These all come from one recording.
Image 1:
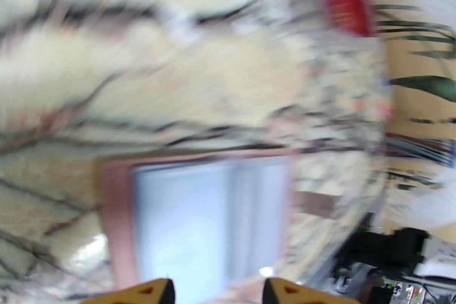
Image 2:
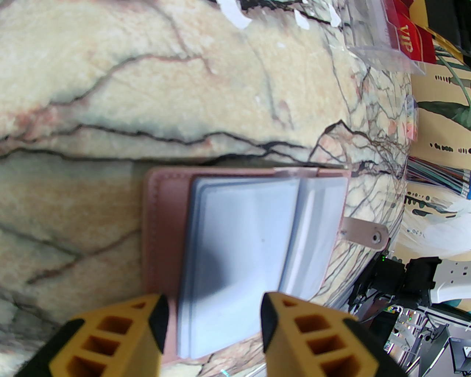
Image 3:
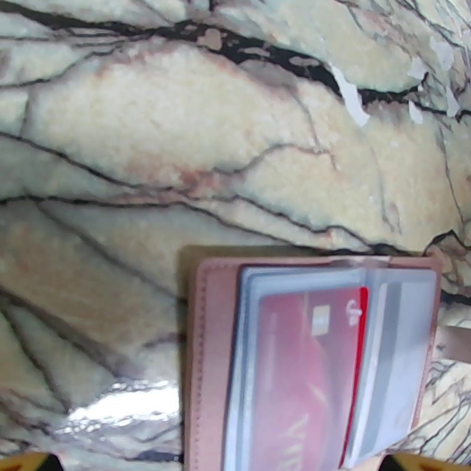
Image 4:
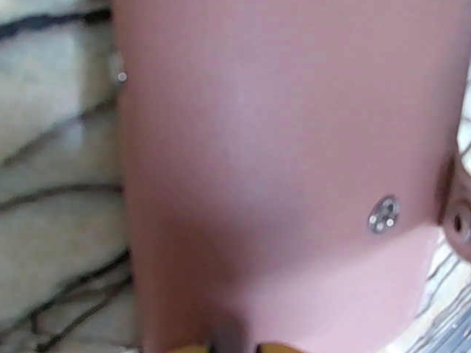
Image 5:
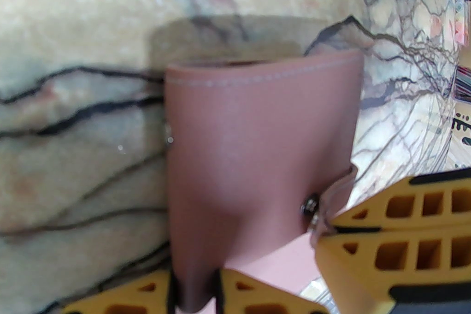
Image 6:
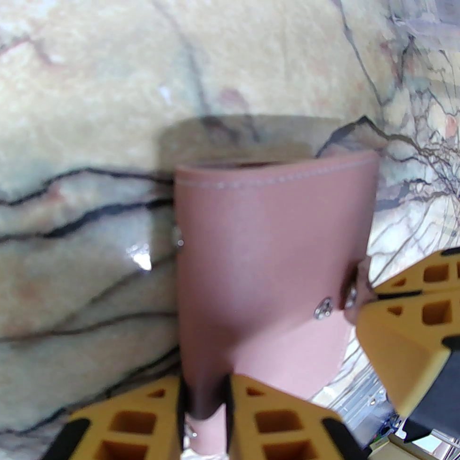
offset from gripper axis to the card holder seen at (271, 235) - 2 cm right, then 5 cm up
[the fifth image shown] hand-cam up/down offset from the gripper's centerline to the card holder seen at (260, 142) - 5 cm up
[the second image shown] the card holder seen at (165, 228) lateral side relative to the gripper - left
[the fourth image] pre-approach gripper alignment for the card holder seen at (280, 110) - 1 cm right, then 5 cm up
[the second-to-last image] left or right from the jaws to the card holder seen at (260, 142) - right
